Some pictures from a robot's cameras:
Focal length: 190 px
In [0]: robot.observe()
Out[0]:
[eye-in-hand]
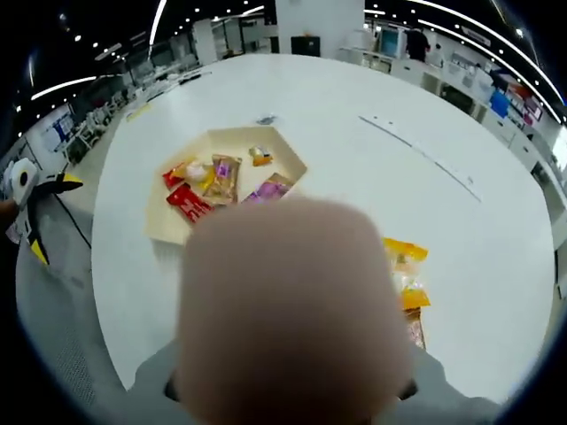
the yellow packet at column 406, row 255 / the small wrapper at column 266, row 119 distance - 11.9 inches.
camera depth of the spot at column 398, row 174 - 9.0 inches.
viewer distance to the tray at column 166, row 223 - 7.7 inches.
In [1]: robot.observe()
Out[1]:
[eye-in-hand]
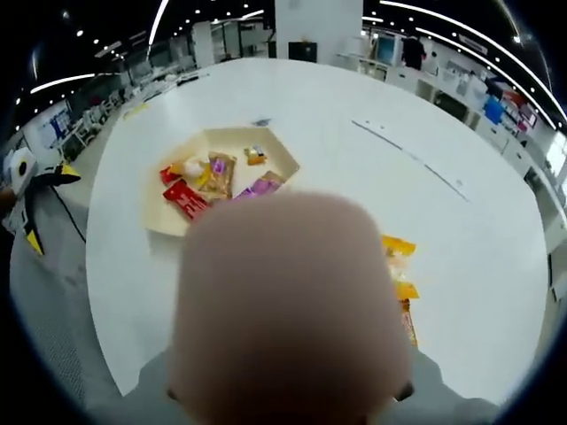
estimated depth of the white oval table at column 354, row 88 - 20.7 inches.
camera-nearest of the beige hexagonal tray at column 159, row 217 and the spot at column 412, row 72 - The beige hexagonal tray at column 159, row 217.
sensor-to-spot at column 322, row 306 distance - 5.1 inches.
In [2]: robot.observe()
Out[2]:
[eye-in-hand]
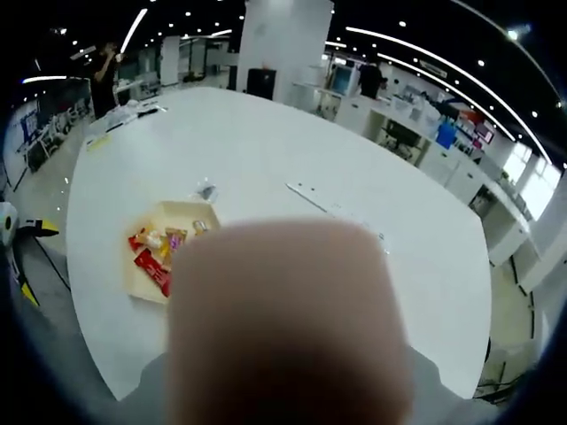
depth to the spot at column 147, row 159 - 17.7 inches.
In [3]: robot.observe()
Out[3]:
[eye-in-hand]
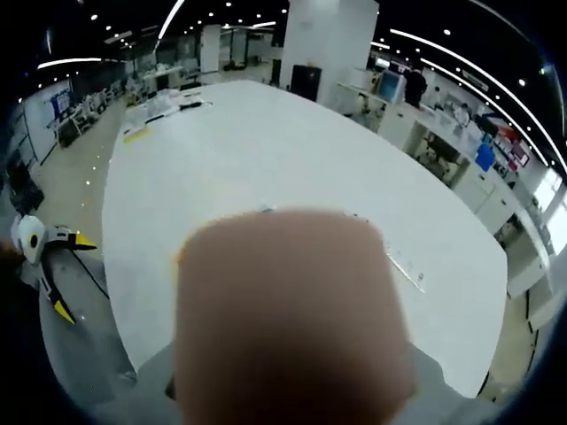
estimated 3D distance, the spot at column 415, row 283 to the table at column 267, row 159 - 20.7 inches.
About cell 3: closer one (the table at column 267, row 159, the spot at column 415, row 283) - The spot at column 415, row 283.
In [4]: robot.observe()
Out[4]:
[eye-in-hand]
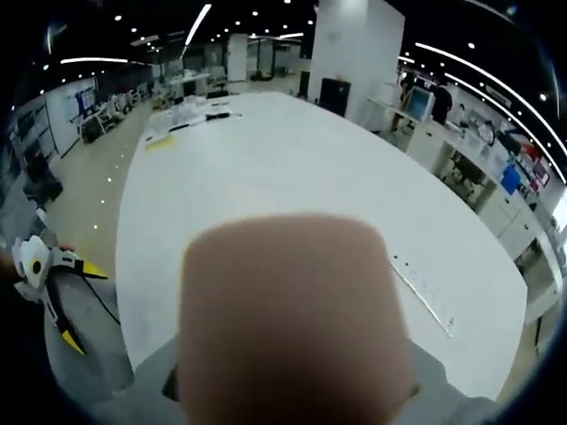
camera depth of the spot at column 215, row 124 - 32.7 inches.
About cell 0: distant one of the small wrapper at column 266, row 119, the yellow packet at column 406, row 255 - The small wrapper.
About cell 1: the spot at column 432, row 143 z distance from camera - 12.5 inches.
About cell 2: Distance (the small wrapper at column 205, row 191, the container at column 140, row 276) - 8.9 inches.
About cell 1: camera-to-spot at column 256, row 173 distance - 9.4 inches.
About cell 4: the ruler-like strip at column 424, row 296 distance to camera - 11.6 inches.
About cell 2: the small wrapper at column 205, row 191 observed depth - 15.0 inches.
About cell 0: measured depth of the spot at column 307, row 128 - 12.0 inches.
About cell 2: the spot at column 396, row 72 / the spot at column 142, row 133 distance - 266.9 inches.
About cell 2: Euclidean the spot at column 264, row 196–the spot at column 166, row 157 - 13.7 inches.
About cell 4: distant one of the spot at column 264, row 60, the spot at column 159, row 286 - The spot at column 264, row 60.
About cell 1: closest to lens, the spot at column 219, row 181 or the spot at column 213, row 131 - The spot at column 219, row 181.
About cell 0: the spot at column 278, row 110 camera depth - 14.3 inches.
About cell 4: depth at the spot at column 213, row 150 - 24.7 inches.
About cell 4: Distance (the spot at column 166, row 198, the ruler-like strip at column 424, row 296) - 26.8 inches.
